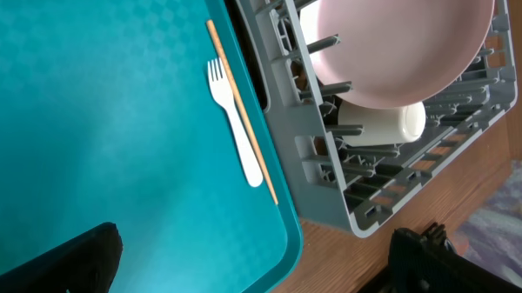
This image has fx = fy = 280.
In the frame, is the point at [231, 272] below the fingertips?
Yes.

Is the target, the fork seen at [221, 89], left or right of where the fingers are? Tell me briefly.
Pretty sure it's left.

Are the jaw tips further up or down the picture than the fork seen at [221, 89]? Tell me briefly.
In the picture, the jaw tips appear further down.

